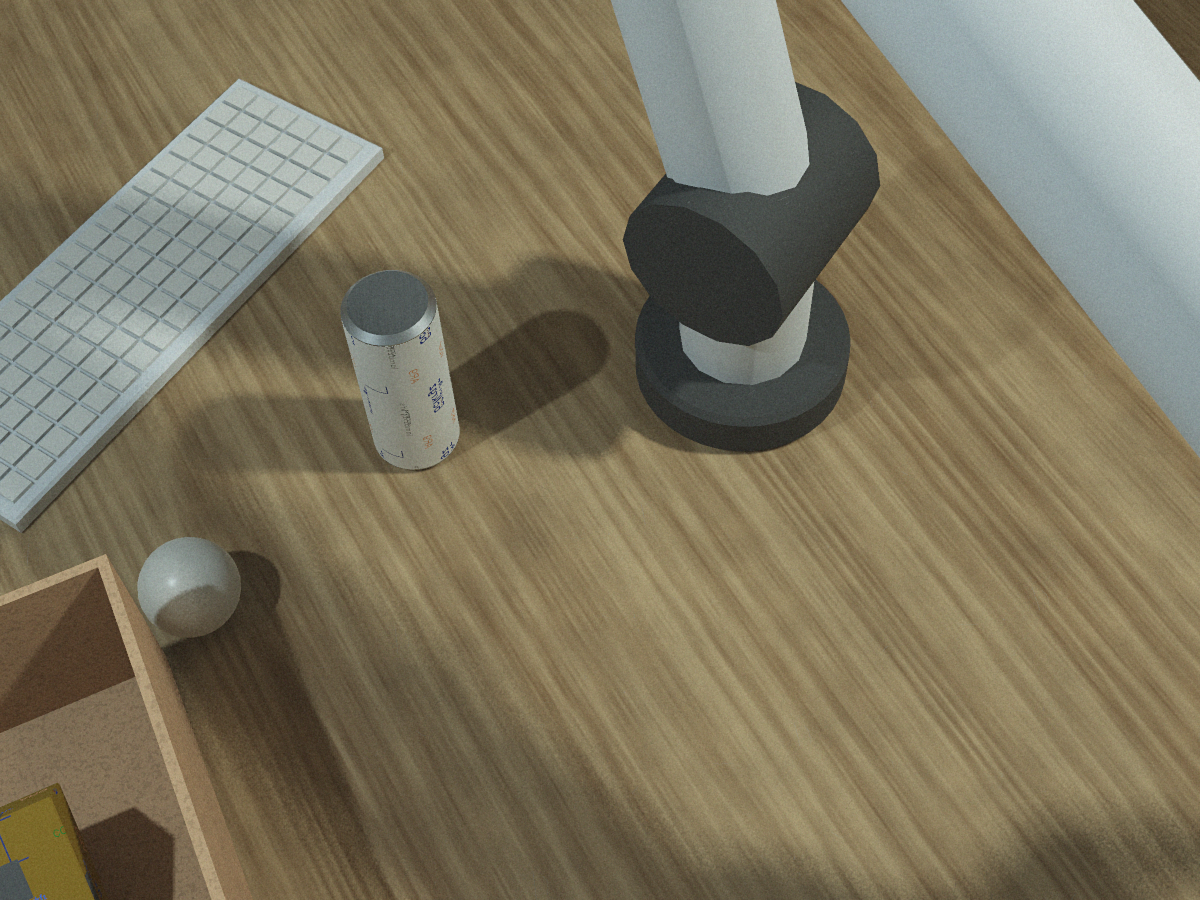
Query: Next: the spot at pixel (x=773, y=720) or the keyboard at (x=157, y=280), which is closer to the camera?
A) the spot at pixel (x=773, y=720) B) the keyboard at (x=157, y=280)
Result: A) the spot at pixel (x=773, y=720)
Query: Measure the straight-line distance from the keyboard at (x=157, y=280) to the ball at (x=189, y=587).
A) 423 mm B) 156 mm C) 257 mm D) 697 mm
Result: C) 257 mm
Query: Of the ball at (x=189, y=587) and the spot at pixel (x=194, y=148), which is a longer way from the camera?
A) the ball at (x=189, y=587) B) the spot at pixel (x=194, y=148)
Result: B) the spot at pixel (x=194, y=148)
